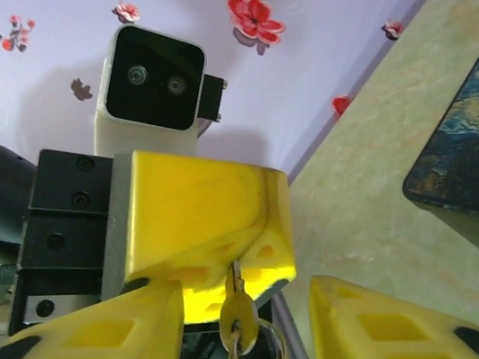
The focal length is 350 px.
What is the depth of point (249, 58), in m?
0.670
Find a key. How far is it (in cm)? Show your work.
Pixel: (239, 314)
Edge pixels: (239, 263), (239, 354)
Span in the image = 354 − 263 = 91 px
True span ≈ 2.2 cm
Distance from the camera = focal length × true span ÷ span in the image = 350 × 2.2 ÷ 91 = 8.5 cm
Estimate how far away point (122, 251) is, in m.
0.088
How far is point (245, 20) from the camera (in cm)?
65.5
